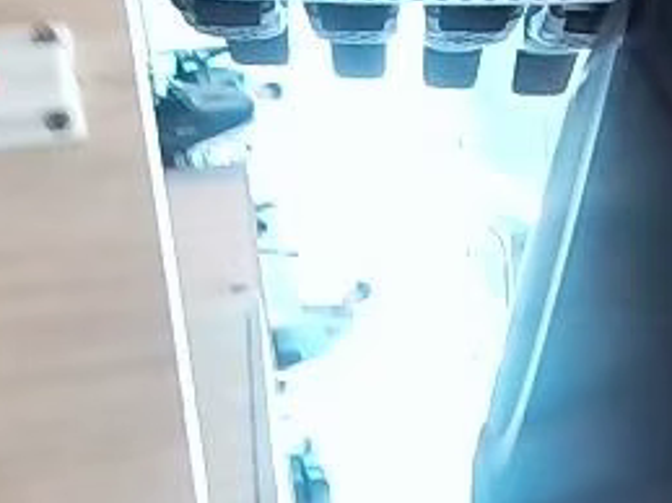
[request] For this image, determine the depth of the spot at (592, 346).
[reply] 56 mm.
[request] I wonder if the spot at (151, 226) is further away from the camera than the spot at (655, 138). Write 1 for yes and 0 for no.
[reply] 1
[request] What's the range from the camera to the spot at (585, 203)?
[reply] 55 mm.
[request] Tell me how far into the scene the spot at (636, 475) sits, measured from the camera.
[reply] 54 mm.
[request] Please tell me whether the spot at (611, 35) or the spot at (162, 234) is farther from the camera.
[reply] The spot at (162, 234).
